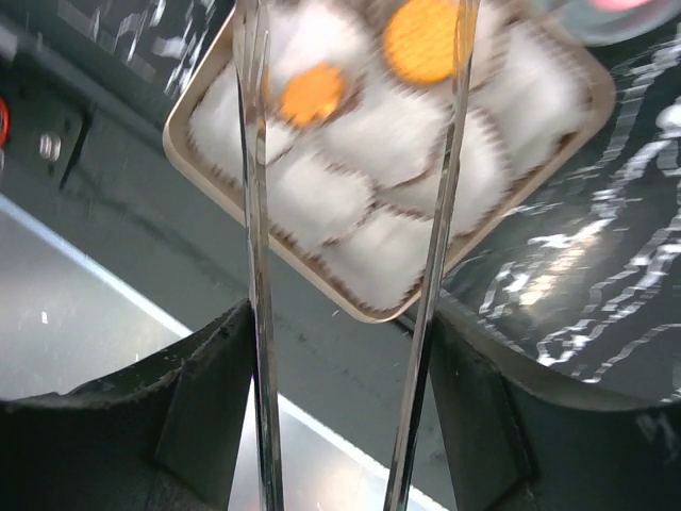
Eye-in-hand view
If the tray at (181, 153) stays put, which way does the orange cookie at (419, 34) go to reach it, right or left? -> Left.
To drag the tray at (181, 153) across to the orange cookie, does it go up or down in the image? -> Up.
